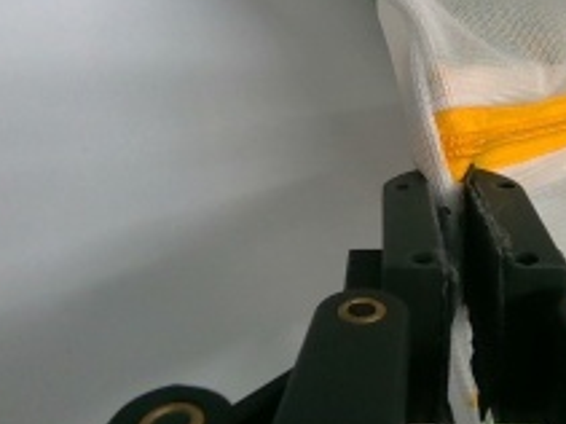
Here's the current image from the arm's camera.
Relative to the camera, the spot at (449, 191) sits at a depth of 0.111m.
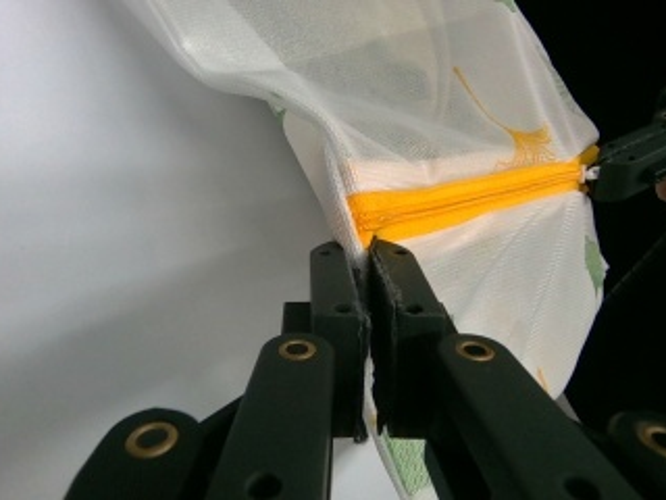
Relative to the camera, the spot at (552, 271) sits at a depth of 0.197m.
